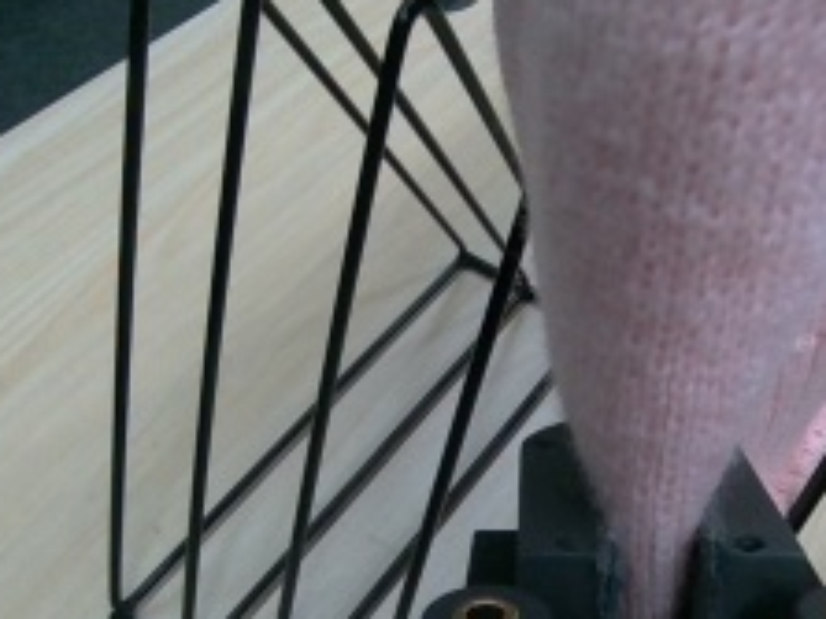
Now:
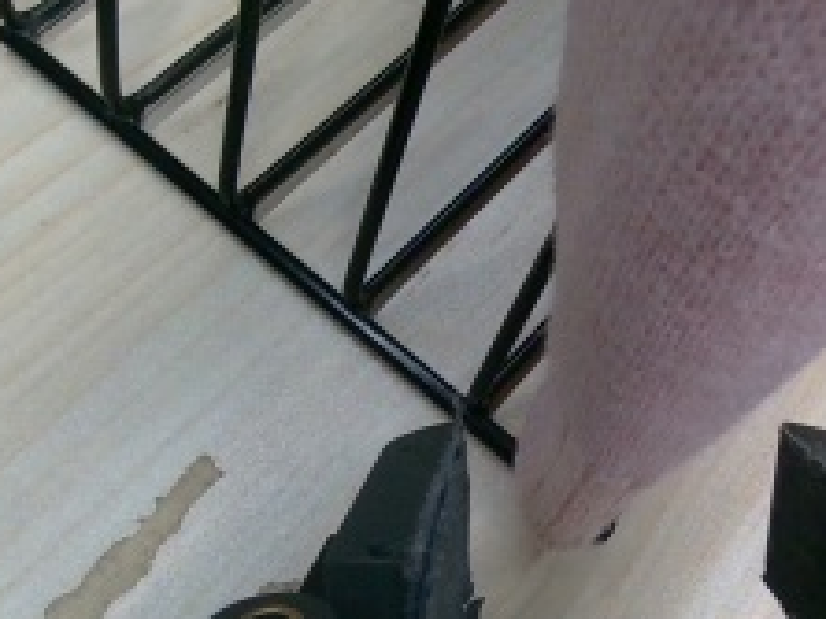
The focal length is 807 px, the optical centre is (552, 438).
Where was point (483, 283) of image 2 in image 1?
out of view
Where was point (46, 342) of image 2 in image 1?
out of view
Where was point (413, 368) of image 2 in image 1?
out of view
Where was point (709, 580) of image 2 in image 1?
out of view
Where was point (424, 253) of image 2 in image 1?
out of view
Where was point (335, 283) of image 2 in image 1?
out of view
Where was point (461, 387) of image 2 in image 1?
out of view
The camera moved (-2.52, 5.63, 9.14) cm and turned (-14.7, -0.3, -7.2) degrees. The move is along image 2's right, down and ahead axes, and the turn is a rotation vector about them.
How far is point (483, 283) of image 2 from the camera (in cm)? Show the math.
Match in image 1: out of view, so can't triangulate
Estimated depth ≈ 16.6 cm
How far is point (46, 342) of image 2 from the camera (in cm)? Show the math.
Match in image 1: out of view, so can't triangulate
Estimated depth ≈ 15.3 cm
